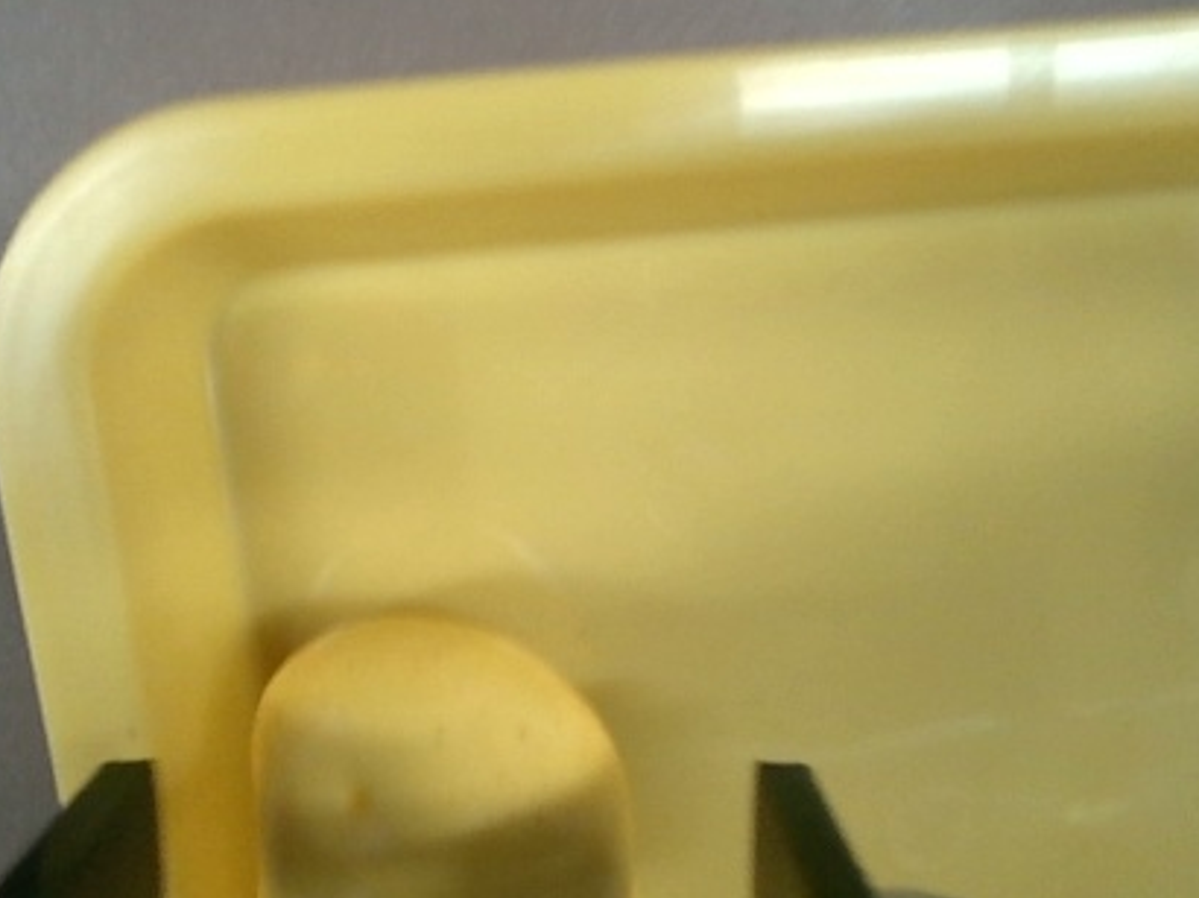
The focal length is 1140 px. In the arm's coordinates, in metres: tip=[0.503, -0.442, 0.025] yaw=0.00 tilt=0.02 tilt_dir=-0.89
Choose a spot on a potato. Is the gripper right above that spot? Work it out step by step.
Potato: pixel (437, 852)
Where the gripper would land: (458, 844)
Error right in the picture ≈ -0.003 m
Error up in the picture ≈ -0.001 m
Picture right, in the arm's axes = (cos(yaw), sin(yaw)) = (cos(0.00), sin(0.00)) = (1.000, 0.000)
Picture up, in the arm's axes = (-sin(yaw), cos(yaw)) = (0.000, 1.000)
Move = error right * picture right + error up * picture up = -0.003 * (1.000, 0.000) + (-0.001) * (0.000, 1.000) = (-0.003, -0.001) m
Goal = tip + move = (0.503, -0.442) + (-0.003, -0.001) = (0.500, -0.443) m
Length of the move = sqrt((-0.003)^2 + (-0.001)^2) = 0.003 m
Lined up (within 0.02 m)? 0.003 < 0.02, so yes
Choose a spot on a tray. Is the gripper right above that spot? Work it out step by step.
Tray: pixel (814, 133)
Where the gripper would land: (458, 844)
Error right in the picture ≈ 0.054 m
Error up in the picture ≈ 0.102 m
Picture right, in the arm's axes = (cos(yaw), sin(yaw)) = (cos(0.00), sin(0.00)) = (1.000, 0.000)
Picture up, in the arm's axes = (-sin(yaw), cos(yaw)) = (0.000, 1.000)
Move = error right * picture right + error up * picture up = 0.054 * (1.000, 0.000) + 0.102 * (0.000, 1.000) = (0.054, 0.102) m
Goal = tip + move = (0.503, -0.442) + (0.054, 0.102) = (0.557, -0.340) m
Length of the move = sqrt(0.054^2 + 0.102^2) = 0.115 m
Lined up (within 0.02 m)? 0.115 >= 0.02, so no
